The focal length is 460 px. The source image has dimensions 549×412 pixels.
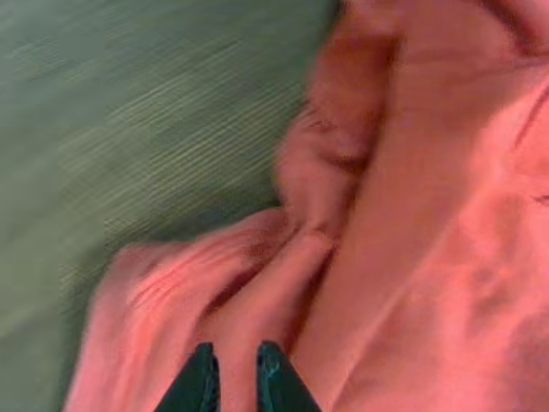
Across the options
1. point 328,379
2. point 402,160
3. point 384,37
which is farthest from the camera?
point 384,37

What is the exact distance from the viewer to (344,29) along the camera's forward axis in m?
0.24

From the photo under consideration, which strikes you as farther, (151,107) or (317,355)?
(151,107)

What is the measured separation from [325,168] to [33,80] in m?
0.14

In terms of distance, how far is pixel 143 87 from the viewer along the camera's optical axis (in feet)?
0.71

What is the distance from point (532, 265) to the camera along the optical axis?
0.22 meters

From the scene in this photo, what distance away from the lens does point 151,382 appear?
186 mm

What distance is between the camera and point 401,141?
0.21 m

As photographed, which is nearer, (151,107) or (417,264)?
(417,264)

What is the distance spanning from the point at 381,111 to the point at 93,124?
13.5 cm

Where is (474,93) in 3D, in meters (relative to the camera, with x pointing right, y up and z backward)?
(0.092, 0.052, -0.219)

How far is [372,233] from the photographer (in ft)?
0.65

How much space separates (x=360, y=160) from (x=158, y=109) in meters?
0.10

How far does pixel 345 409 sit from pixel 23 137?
183 millimetres

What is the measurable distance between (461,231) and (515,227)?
3.2cm

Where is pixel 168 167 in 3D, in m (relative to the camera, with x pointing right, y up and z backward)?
(-0.049, 0.018, -0.212)

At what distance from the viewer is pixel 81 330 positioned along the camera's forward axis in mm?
192

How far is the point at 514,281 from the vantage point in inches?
8.66

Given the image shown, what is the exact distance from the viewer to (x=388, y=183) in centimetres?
20.5

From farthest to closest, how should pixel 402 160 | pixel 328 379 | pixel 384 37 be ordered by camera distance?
pixel 384 37
pixel 402 160
pixel 328 379

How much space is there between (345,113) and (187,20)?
0.299 ft

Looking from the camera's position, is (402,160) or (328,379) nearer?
(328,379)

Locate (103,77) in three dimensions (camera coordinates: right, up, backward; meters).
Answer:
(-0.081, 0.061, -0.213)
